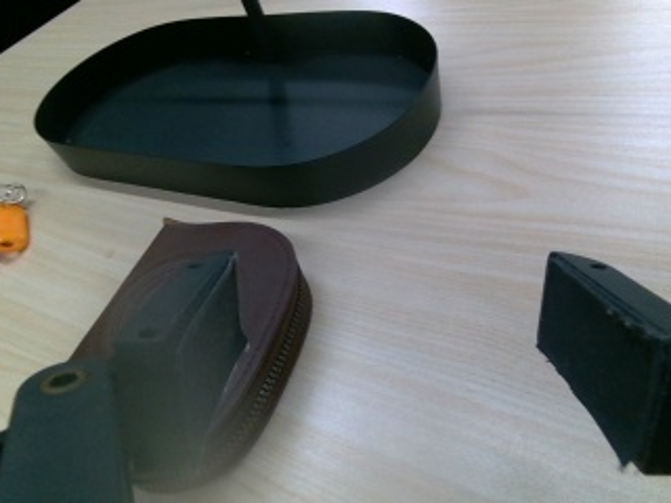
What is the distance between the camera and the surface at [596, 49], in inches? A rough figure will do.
10 inches

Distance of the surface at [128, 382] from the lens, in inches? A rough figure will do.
3 inches

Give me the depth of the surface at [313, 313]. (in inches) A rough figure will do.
8 inches

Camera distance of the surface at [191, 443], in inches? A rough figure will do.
3 inches

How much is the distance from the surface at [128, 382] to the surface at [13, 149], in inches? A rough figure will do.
15 inches

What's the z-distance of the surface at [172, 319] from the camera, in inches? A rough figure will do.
3 inches

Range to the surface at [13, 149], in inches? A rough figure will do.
14 inches

